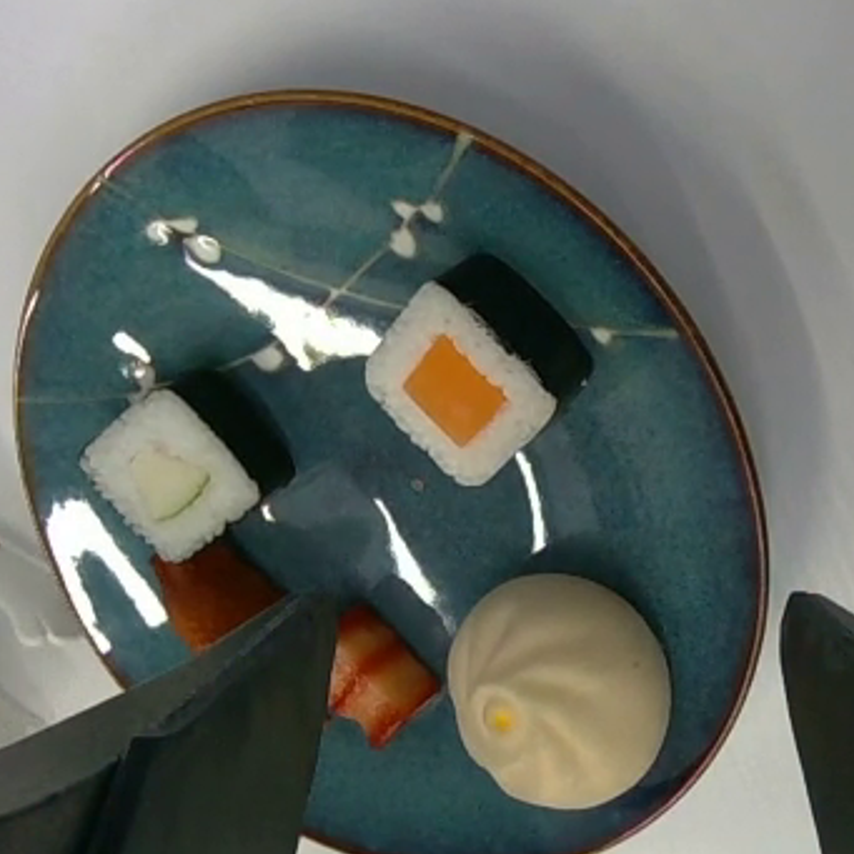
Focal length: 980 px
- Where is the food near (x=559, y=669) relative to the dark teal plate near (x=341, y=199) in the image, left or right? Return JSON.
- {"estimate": "right"}
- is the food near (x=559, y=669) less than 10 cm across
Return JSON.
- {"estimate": true}
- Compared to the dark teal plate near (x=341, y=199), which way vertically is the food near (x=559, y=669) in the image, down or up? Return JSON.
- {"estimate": "down"}
